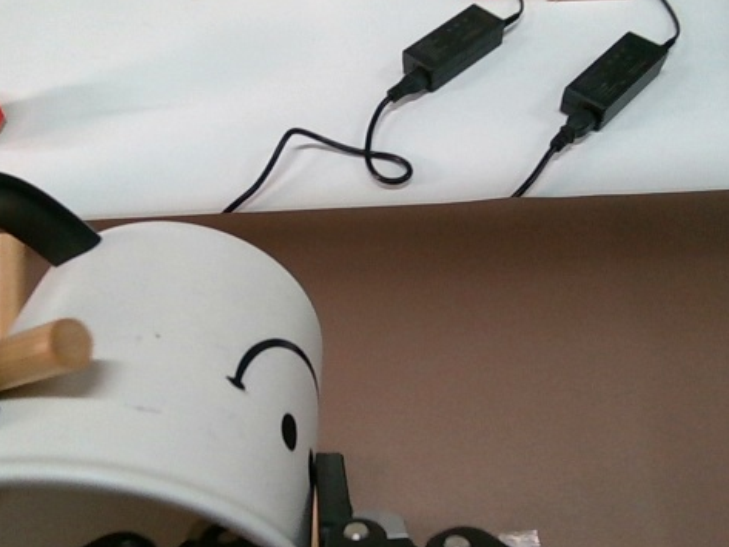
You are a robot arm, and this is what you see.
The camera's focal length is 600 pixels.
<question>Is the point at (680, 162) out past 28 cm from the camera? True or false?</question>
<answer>true</answer>
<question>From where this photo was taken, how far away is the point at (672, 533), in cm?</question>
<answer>38.0 cm</answer>
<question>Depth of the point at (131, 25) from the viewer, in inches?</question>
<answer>28.3 in</answer>
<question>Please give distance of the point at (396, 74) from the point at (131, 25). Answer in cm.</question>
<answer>34.7 cm</answer>
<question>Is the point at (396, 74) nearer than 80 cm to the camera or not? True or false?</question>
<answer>true</answer>
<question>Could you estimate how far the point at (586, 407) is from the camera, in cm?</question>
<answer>42.6 cm</answer>
